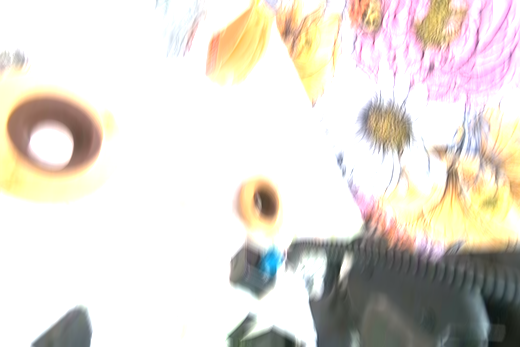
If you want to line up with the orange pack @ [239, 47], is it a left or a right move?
Right.
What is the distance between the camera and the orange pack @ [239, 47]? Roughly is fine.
Approx. 48 cm.
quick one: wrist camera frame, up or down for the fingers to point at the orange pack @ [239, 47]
Up.
